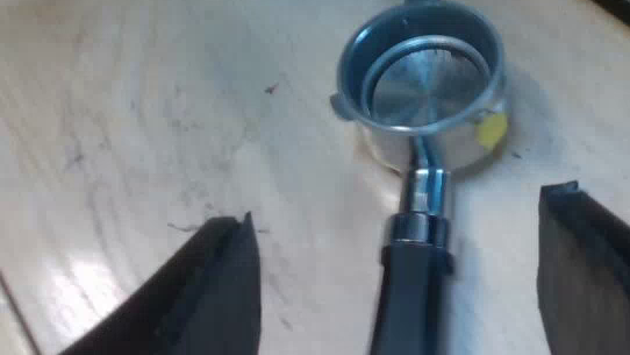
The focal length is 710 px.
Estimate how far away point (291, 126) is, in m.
0.288
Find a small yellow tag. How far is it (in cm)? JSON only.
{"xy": [492, 129], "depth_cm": 24.5}
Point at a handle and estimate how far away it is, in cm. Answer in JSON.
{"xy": [416, 267], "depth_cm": 22.8}
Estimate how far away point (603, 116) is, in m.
0.273
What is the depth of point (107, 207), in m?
0.279
